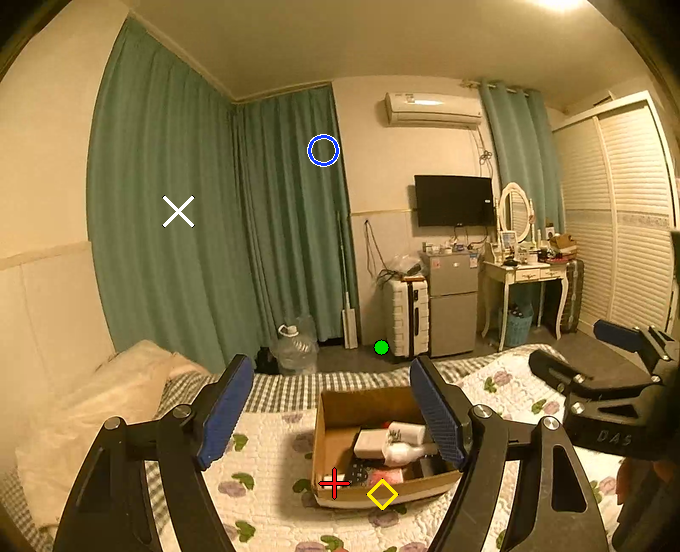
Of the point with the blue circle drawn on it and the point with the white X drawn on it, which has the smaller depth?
point with the white X drawn on it
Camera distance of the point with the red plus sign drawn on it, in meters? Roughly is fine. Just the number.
0.3
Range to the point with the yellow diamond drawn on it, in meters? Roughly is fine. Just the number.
0.3
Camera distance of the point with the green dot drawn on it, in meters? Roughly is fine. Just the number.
2.2
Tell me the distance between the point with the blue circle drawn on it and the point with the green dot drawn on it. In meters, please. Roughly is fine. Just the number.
1.8
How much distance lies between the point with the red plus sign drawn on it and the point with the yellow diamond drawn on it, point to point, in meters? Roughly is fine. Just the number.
0.1
